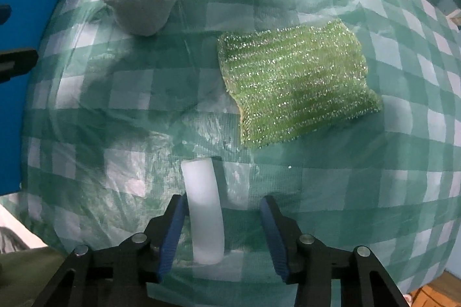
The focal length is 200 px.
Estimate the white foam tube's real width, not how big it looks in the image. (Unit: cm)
About 2.0 cm
